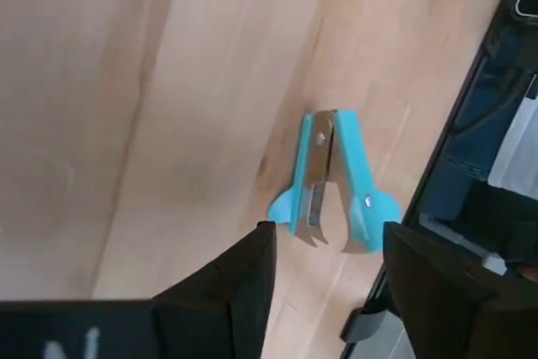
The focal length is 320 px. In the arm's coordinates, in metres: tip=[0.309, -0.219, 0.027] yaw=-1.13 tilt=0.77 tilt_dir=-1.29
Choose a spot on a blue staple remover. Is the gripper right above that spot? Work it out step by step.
Blue staple remover: at (355, 163)
Where the gripper would land: (272, 205)
Offset right in the image ≈ 0.015 m
Offset up in the image ≈ 0.022 m
Image right, in the arm's axes = (cos(yaw), sin(yaw)) = (cos(-1.13), sin(-1.13)) = (0.427, -0.904)
Image up, in the arm's axes = (-sin(yaw), cos(yaw)) = (0.904, 0.427)
Move = offset right × image right + offset up × image up = 0.015 × (0.427, -0.904) + 0.022 × (0.904, 0.427) = (0.026, -0.004) m
Target = tip + move = (0.309, -0.219) + (0.026, -0.004) = (0.335, -0.223) m
Distance to move = √(0.026² + (-0.004)²) = 0.026 m
Lined up (within 0.02 m)? 0.026 ≥ 0.02, so no
